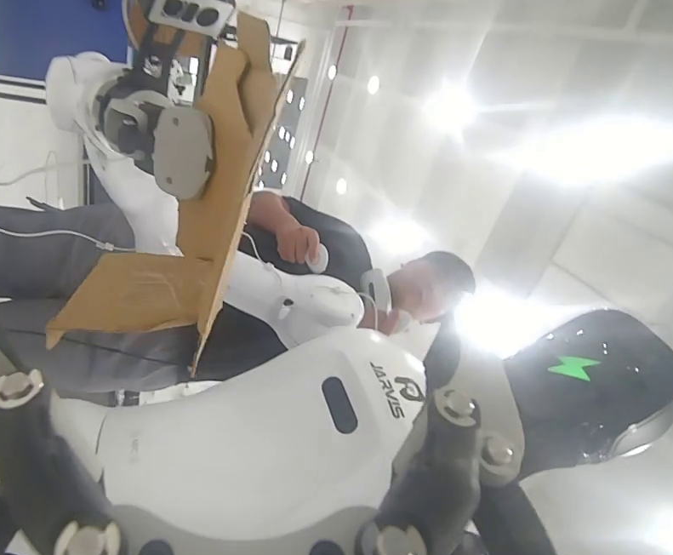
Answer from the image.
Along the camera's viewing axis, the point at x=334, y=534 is 7 centimetres out.
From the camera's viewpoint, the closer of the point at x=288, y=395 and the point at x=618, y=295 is the point at x=288, y=395.
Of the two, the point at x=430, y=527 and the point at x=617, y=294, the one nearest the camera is the point at x=430, y=527.
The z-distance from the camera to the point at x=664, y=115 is 405 centimetres.
